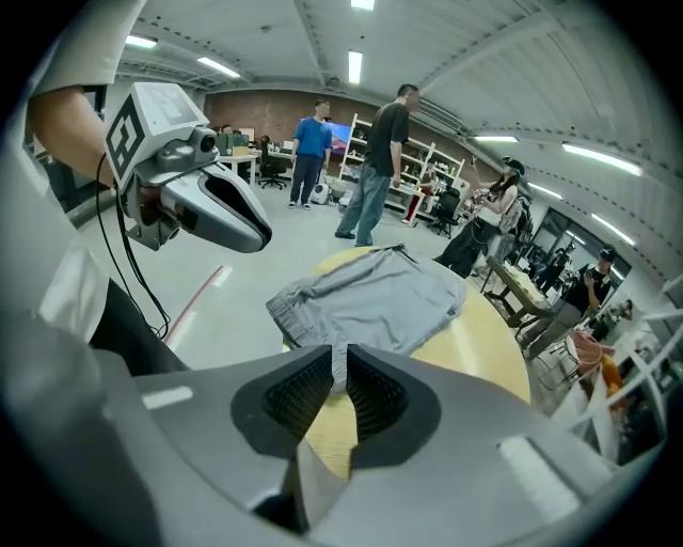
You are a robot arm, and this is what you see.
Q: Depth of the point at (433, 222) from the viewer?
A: 4.10 meters
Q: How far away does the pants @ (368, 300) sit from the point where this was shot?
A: 0.31 meters
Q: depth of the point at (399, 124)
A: 1.09 meters
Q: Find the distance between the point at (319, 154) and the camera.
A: 2.11 meters
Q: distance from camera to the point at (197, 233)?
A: 0.11 meters
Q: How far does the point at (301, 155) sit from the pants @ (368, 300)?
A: 2.57 meters
